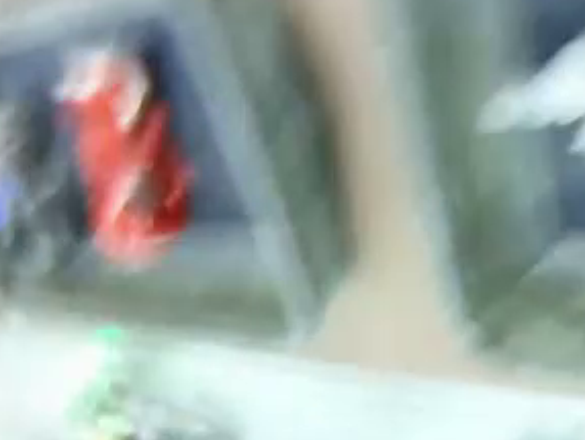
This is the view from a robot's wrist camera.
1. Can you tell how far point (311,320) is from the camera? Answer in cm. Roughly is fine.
~40 cm
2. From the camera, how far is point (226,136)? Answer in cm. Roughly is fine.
~43 cm
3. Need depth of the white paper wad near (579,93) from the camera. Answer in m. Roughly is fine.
~0.31 m
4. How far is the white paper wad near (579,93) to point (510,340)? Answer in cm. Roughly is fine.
~12 cm
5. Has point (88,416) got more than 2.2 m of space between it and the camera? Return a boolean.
False
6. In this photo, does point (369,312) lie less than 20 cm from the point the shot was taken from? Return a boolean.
False
